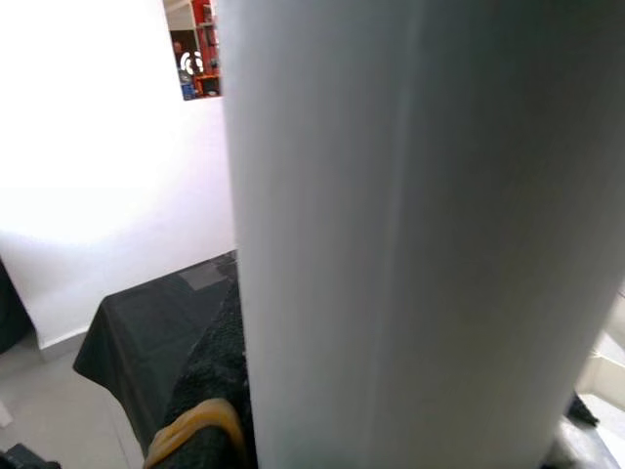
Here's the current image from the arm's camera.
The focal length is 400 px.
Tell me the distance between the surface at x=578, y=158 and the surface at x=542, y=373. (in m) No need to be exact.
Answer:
0.03 meters
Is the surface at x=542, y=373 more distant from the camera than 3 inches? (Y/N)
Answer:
N
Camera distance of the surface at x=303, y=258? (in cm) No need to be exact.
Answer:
4 centimeters
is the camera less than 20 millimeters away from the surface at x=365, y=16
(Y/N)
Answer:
N
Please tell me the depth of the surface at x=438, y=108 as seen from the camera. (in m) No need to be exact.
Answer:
0.03 meters
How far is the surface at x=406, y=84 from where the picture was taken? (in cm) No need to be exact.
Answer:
3 centimeters
